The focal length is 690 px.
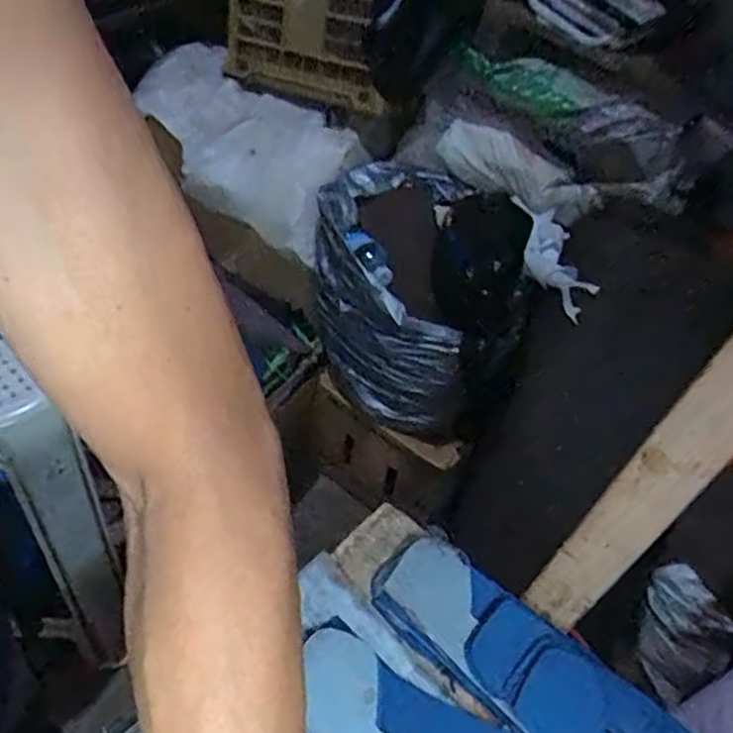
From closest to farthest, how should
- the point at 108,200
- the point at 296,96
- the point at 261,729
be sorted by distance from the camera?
1. the point at 108,200
2. the point at 261,729
3. the point at 296,96

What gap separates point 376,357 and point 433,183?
38.3 centimetres

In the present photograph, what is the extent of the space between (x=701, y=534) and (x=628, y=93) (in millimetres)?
813

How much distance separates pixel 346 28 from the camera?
1.500m

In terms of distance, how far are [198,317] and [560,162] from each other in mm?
1204

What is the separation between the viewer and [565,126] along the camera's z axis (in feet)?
4.184

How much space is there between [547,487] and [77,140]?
1.183 meters

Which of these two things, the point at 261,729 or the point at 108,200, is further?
the point at 261,729

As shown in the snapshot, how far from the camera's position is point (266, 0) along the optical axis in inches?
62.66

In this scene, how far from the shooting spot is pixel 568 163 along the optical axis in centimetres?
130.1

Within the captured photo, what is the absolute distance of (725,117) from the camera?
3.347ft

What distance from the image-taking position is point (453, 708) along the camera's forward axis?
44.3 cm

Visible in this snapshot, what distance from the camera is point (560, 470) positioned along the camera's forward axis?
1247 mm

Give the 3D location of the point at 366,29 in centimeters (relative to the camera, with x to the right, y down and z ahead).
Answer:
(-0.1, -72.8, 149.7)

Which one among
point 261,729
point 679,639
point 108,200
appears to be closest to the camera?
point 108,200

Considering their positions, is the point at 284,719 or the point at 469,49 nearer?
the point at 284,719

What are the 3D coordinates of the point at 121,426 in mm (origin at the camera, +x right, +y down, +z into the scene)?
(-86, 21, 244)

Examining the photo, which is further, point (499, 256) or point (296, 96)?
point (296, 96)

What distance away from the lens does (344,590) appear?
484mm

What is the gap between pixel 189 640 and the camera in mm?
250

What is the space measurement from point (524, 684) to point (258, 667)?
0.270 meters

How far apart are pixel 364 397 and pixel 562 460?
0.405m

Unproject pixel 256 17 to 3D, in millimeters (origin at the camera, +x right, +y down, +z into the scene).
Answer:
(-257, -814, 1616)
